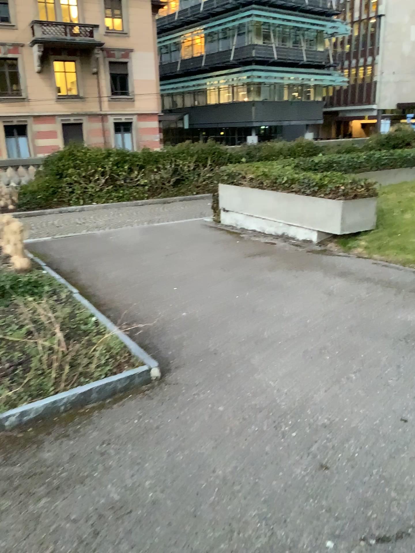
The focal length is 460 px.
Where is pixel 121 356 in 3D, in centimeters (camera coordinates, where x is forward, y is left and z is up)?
(295, 55, -55)

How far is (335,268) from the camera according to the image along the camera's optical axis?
470 centimetres

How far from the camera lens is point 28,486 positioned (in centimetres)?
194

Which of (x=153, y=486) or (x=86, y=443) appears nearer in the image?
(x=153, y=486)

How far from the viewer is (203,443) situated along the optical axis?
216 centimetres

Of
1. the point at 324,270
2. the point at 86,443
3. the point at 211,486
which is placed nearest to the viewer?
the point at 211,486

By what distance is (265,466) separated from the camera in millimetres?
1992

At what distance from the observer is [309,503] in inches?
70.7

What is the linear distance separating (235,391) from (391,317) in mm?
1552

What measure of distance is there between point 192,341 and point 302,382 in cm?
91

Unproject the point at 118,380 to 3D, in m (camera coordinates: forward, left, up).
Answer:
(2.58, 0.49, -0.62)

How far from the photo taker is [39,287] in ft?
13.5

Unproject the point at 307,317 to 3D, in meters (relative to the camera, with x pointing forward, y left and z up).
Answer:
(3.54, -0.77, -0.36)

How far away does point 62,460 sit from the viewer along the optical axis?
2.08 meters

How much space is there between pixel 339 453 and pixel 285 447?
0.79 feet

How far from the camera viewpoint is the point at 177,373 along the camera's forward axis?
280 cm

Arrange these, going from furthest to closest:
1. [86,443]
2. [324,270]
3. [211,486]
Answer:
[324,270], [86,443], [211,486]

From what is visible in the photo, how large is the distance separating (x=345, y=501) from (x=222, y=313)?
204 cm

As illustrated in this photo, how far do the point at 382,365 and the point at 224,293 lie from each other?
1.69 metres

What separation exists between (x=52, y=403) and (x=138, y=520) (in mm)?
912

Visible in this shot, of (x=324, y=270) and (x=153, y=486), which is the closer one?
(x=153, y=486)

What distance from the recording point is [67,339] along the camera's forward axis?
321 cm
